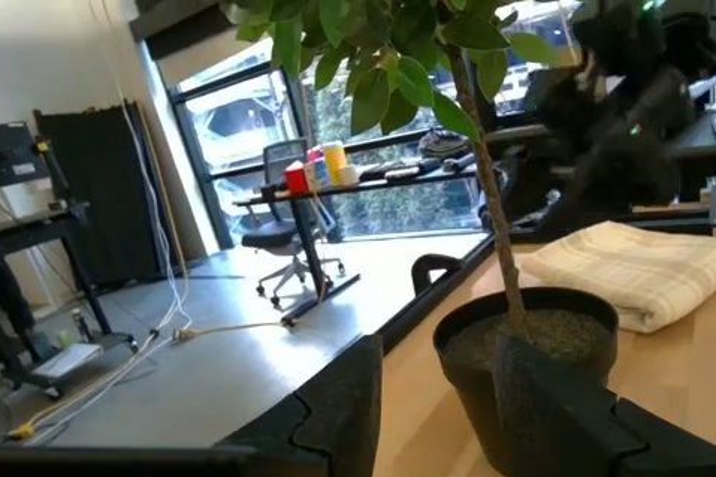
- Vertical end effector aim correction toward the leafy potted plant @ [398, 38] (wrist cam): up
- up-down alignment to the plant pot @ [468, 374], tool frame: down by 10 cm
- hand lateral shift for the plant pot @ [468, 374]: right by 3 cm
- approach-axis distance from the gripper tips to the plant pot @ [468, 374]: 15 cm
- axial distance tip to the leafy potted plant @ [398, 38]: 15 cm
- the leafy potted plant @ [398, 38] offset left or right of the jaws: left by 1 cm
